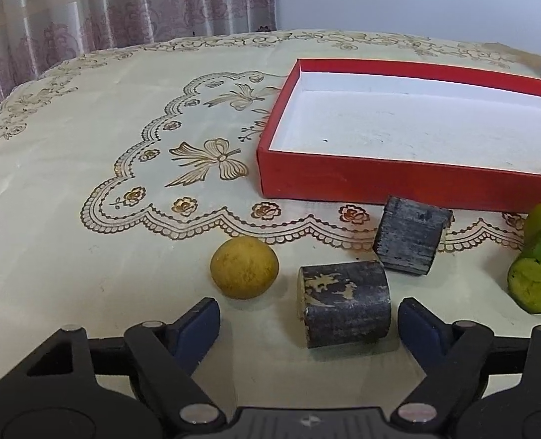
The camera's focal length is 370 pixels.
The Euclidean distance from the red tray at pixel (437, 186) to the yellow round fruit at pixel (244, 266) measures 12 centimetres.
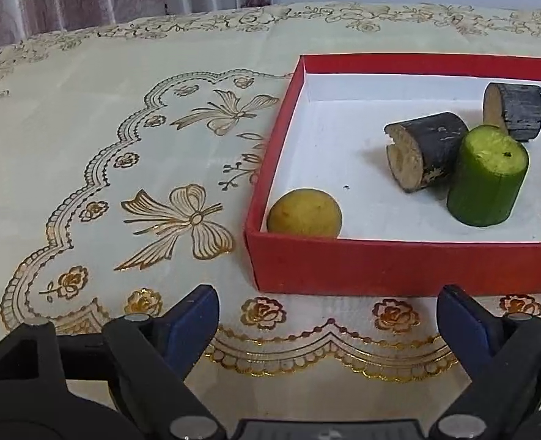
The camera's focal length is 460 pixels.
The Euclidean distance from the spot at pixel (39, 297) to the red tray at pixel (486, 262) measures 20 centimetres.
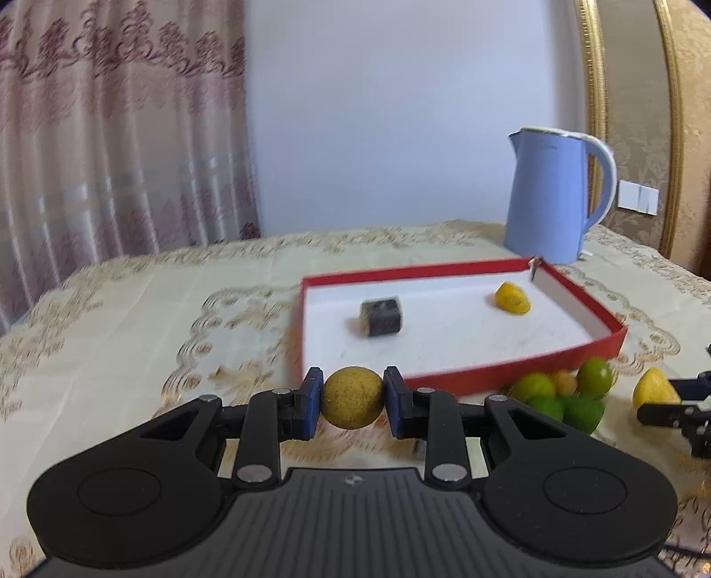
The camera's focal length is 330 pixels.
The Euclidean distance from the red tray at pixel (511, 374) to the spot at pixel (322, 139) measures 118 centimetres.
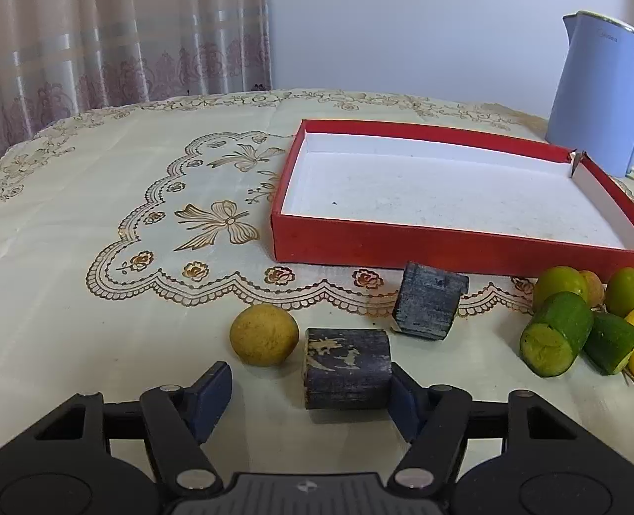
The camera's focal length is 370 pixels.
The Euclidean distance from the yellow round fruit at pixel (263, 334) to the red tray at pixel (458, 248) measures 13 centimetres.
